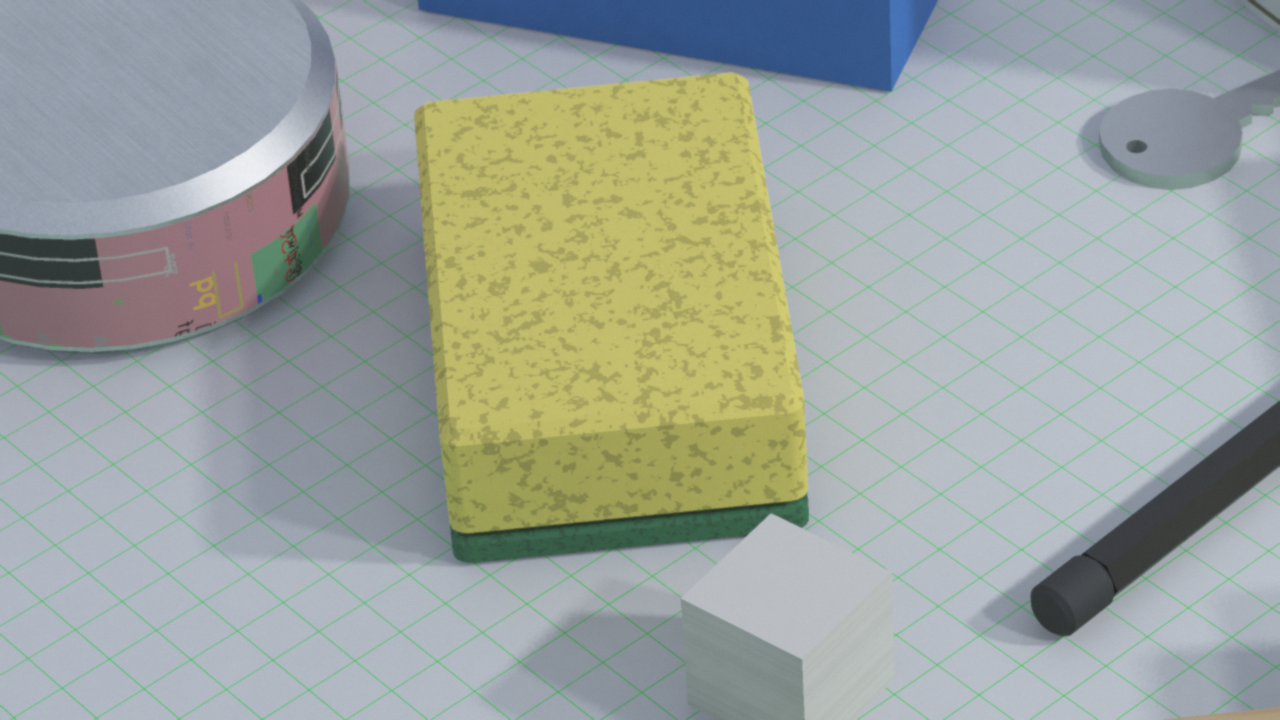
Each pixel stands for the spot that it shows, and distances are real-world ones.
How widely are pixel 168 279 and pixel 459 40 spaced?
0.105 meters

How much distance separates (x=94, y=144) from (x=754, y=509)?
0.138 m

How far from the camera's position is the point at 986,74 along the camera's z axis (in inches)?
33.28

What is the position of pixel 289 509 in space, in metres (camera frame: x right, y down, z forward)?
(-0.061, 0.026, 0.763)

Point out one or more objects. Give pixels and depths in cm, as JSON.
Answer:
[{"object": "key", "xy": [1182, 133], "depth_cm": 82.3}]

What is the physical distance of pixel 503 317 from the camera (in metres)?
0.752

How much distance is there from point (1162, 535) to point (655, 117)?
12.5 centimetres

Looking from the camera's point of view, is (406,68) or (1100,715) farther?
(406,68)

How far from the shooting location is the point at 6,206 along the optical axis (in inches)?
30.56

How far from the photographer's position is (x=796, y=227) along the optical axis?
0.813 metres

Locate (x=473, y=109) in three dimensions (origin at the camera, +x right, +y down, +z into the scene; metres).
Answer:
(-0.030, -0.045, 0.797)

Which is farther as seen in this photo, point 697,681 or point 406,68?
point 406,68

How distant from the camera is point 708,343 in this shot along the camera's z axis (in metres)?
0.744

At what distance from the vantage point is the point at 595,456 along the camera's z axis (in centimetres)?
73.5

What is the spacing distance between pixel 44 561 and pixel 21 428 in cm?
3.5

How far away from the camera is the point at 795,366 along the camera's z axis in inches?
29.17

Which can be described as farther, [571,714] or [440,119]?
[440,119]

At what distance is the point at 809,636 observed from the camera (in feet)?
2.290
